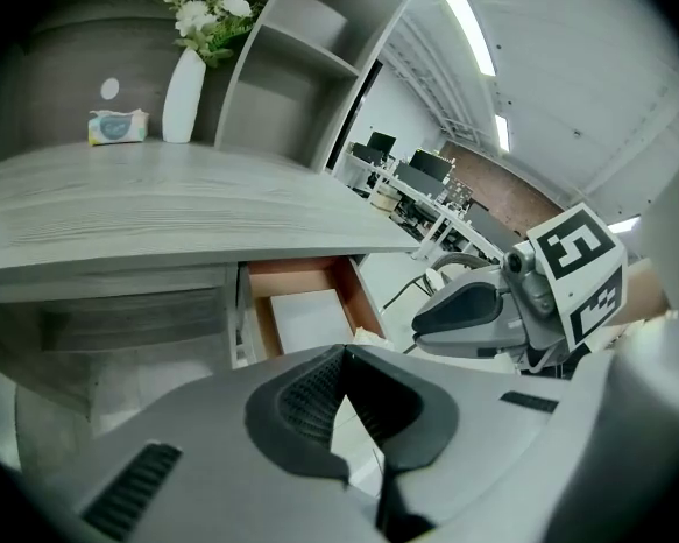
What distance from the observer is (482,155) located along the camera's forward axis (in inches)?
123.14

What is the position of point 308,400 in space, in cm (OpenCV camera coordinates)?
(-1.4, 5.6, 6.7)

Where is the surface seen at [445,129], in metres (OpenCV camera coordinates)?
(2.739, -3.634, 3.316)

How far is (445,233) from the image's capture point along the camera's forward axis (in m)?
2.212

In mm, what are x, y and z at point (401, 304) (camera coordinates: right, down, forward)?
(553, 302, 1520)

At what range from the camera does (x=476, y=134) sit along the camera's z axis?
2753 mm

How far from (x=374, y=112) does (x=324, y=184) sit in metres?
3.586

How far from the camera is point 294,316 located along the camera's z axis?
9.70 inches

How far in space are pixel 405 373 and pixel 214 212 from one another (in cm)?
17.9

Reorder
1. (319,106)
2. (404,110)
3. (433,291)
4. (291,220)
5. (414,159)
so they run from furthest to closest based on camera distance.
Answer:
(404,110) > (414,159) > (433,291) > (319,106) > (291,220)

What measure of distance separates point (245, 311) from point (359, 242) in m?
0.149

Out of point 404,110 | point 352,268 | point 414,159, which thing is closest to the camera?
point 352,268

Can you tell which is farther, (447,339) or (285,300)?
(285,300)

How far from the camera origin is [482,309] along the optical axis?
0.157 metres

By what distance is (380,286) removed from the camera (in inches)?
59.67

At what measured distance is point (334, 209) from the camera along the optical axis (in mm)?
257

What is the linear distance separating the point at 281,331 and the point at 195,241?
0.160 metres

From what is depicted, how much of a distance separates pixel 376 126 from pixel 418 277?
331.4 centimetres

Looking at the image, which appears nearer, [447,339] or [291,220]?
[447,339]

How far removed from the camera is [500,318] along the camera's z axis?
11.8 centimetres

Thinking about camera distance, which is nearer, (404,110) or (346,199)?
(346,199)

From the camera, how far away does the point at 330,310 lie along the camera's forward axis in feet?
0.940

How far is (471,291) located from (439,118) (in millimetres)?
4999
